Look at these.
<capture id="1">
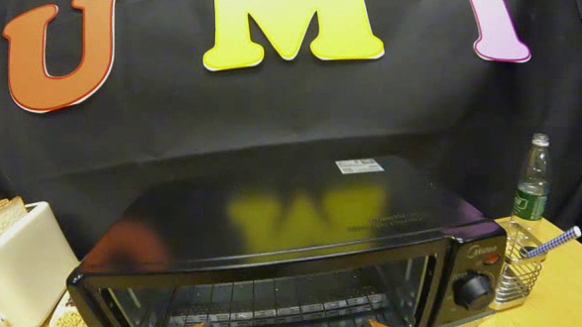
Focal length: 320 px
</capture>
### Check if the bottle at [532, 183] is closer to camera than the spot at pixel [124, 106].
Yes.

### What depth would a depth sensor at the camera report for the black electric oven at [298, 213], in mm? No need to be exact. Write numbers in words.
Two hundred sixty-one millimetres.

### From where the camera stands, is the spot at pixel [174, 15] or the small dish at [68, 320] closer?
The small dish at [68, 320].

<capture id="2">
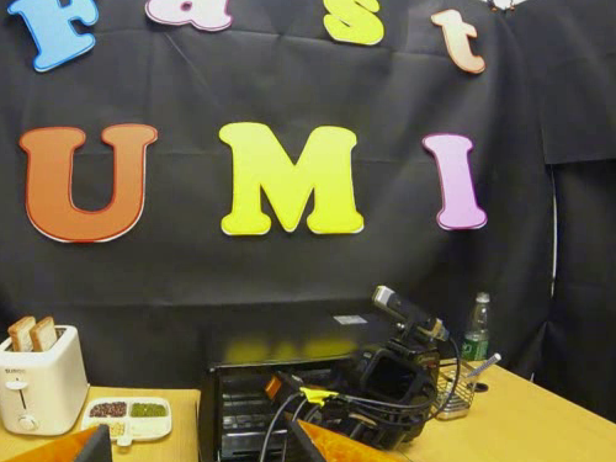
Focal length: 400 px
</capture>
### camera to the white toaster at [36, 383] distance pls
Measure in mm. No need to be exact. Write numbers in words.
Four hundred thirty-nine millimetres.

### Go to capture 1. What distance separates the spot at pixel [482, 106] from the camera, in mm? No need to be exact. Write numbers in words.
Six hundred forty-two millimetres.

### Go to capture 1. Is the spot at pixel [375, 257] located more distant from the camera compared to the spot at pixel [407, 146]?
No.

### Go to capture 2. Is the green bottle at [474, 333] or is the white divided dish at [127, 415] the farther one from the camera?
The green bottle.

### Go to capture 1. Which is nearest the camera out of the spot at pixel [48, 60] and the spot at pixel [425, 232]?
The spot at pixel [425, 232].

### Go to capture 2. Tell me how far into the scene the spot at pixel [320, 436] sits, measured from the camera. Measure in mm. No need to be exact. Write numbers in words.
One hundred thirty millimetres.

